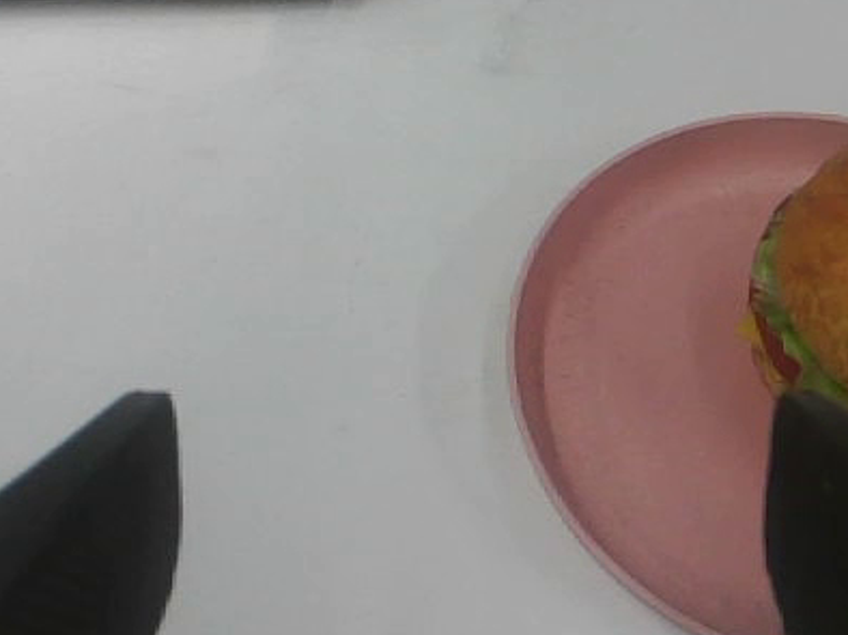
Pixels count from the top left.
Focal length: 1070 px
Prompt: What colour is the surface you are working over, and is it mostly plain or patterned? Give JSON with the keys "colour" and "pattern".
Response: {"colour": "white", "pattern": "mostly plain"}

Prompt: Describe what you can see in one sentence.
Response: Two dark gripper fingers reach over a white surface, with a round pink plate at the right holding what looks like a burger, partly cut off by the edge of the picture.

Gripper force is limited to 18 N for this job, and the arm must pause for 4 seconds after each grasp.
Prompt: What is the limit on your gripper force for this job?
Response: 18 N

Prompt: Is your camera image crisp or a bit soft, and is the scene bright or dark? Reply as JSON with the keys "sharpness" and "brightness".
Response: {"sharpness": "a bit soft", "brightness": "bright"}

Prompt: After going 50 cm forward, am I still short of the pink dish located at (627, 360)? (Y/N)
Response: N.

